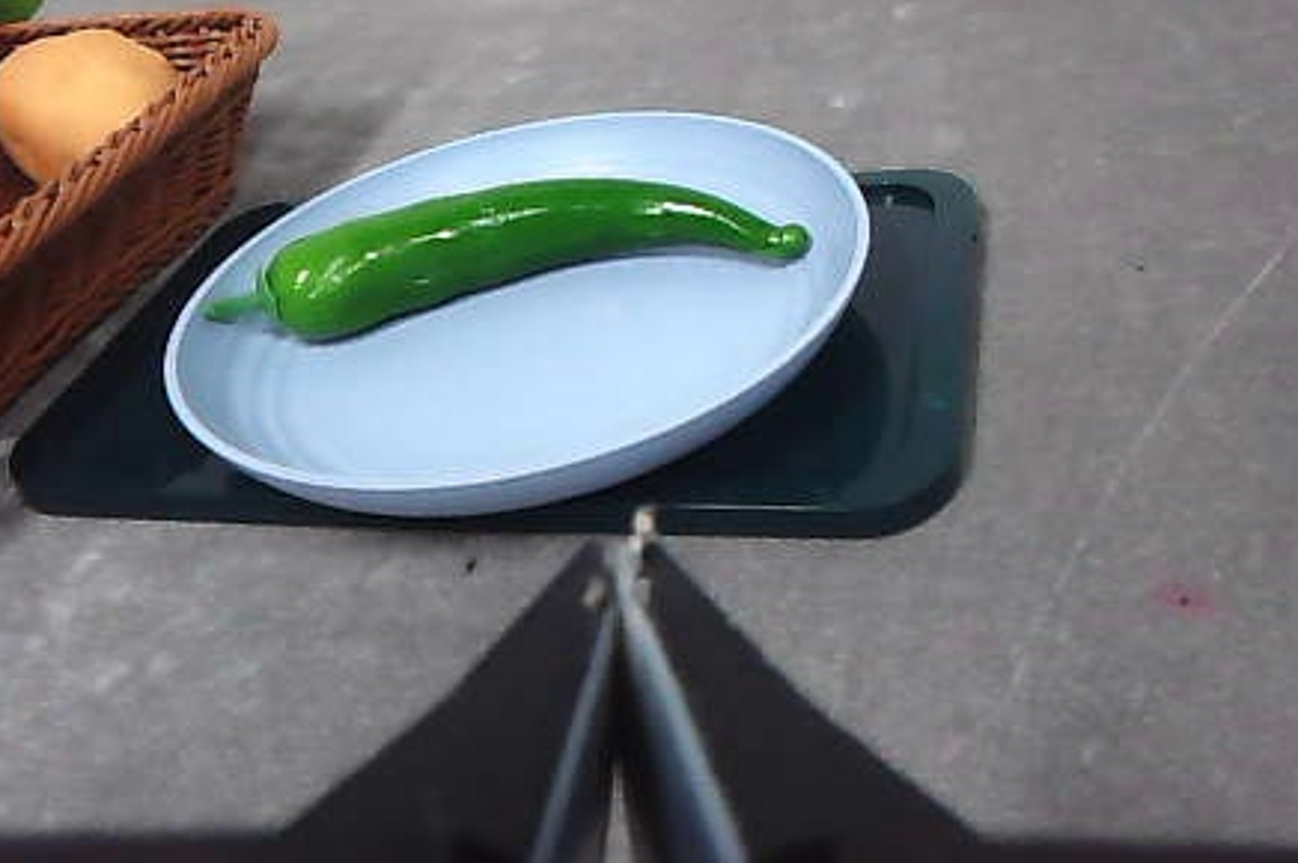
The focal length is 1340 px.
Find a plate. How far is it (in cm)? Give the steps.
Location: (546, 388)
Endpoints: (178, 419), (866, 213)
Size in the image = √((866 - 178)² + (419 - 213)²) = 718 px
Physical size ≈ 18.9 cm
Distance from the camera = focal length × physical size / size in the image = 1340 × 18.9 / 718 = 35.3 cm
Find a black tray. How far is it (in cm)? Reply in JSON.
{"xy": [855, 453], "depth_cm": 32.3}
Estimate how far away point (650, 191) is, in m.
0.405
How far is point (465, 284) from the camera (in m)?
0.409
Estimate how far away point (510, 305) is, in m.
0.409
